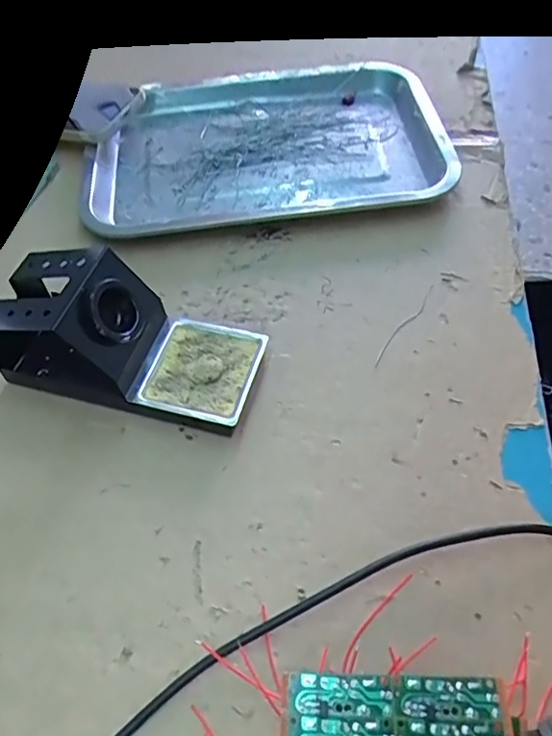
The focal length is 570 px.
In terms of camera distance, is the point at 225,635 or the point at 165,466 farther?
the point at 165,466

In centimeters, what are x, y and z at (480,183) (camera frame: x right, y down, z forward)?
(16.6, -15.1, 46.4)

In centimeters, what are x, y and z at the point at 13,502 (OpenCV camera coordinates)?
(-15.8, 8.1, 34.3)

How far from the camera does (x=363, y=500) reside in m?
0.32

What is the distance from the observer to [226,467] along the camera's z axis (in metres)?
0.34

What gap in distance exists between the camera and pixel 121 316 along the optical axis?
351mm

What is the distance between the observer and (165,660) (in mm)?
281

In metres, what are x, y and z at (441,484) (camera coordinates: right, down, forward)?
(0.095, 0.067, 0.326)

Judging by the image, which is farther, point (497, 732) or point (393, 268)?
point (393, 268)

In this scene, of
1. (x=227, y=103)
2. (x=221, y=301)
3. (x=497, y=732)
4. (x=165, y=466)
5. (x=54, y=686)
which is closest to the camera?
(x=497, y=732)

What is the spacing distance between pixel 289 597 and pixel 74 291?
0.21 m

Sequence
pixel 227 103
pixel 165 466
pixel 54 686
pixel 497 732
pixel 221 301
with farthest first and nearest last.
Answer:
pixel 227 103 > pixel 221 301 > pixel 165 466 > pixel 54 686 > pixel 497 732

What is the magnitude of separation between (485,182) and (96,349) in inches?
13.16

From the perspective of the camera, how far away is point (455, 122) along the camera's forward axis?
1.723 ft

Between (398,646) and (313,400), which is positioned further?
(313,400)

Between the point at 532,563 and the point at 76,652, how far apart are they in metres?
0.24

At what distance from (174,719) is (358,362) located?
0.740 ft

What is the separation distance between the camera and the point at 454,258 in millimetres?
421

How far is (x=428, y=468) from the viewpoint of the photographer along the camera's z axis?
1.087 feet

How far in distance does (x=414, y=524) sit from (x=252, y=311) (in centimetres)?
18.2

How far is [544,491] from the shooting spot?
32.1 cm

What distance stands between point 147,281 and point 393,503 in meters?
0.24

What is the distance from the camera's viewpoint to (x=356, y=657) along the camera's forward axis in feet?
0.91
